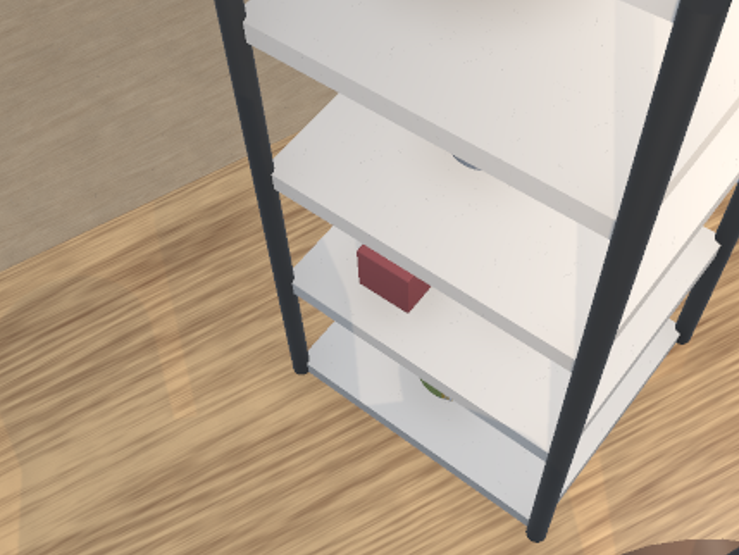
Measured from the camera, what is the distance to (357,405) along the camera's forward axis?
3.080 ft

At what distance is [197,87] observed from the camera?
2267 millimetres

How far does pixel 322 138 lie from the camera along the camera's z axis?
2.357ft

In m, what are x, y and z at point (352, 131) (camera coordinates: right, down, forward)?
(-0.013, -0.103, 0.721)

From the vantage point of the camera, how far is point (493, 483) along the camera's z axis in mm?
881

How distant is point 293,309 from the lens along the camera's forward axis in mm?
857

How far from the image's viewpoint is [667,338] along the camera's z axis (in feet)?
3.113

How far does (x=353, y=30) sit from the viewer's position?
57.4cm

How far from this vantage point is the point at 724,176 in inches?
27.07

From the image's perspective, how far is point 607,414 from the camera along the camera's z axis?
2.991 feet
